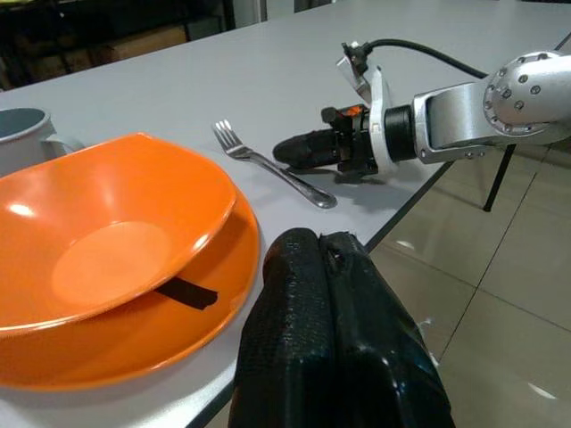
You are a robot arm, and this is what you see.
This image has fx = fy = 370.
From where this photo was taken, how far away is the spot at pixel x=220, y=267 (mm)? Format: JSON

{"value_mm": 256}

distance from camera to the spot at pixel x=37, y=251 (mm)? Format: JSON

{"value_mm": 266}

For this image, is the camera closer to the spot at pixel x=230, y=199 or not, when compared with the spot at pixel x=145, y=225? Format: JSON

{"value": true}

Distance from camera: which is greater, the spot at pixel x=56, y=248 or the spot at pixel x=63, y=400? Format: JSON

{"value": "spot at pixel x=56, y=248"}

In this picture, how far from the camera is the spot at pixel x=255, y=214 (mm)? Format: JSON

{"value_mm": 324}

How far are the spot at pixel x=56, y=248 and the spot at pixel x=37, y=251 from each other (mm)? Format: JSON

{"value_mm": 13}

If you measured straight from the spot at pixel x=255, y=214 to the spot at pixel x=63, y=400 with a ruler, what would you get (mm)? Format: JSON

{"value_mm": 188}

